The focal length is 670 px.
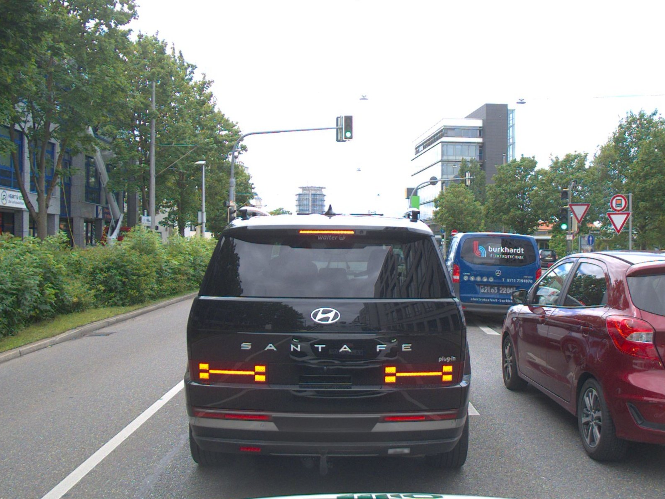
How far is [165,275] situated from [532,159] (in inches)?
2026

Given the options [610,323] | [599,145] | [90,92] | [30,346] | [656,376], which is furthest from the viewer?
[599,145]

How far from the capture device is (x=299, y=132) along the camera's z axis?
2715 centimetres

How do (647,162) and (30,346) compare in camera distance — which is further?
(647,162)

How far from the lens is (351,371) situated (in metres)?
3.68

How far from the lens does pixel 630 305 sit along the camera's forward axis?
15.5 ft

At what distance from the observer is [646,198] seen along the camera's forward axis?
44.8 meters

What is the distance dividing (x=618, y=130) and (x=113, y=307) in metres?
55.2

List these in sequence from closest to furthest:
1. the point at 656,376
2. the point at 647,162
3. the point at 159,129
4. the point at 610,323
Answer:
the point at 656,376
the point at 610,323
the point at 159,129
the point at 647,162

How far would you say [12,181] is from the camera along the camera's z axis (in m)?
32.6

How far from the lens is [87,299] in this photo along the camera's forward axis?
14.7 meters

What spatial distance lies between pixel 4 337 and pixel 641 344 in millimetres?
10081

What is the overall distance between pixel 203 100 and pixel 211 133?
253 cm

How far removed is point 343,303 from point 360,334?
0.20 m

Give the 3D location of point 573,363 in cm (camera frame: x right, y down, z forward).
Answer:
(199, 89, 547)

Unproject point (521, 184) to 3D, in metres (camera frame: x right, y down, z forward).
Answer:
(17.84, -5.90, 62.68)

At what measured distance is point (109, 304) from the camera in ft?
52.0

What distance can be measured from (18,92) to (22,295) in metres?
14.8

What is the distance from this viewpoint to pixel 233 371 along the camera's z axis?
12.5ft

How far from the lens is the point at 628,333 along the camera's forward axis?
15.0ft

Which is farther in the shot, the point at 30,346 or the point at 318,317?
the point at 30,346

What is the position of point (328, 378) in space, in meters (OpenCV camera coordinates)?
(-0.02, 0.69, 3.77)

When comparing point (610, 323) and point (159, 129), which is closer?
point (610, 323)
